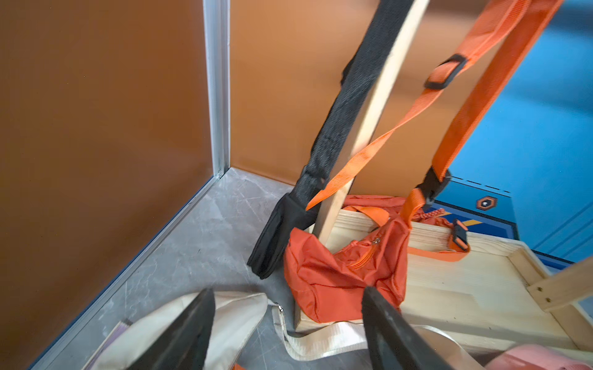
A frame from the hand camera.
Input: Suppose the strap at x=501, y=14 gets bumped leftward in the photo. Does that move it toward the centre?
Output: yes
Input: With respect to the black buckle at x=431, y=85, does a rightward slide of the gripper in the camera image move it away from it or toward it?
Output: toward it
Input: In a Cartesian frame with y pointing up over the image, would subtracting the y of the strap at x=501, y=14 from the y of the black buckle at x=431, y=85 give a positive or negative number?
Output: negative
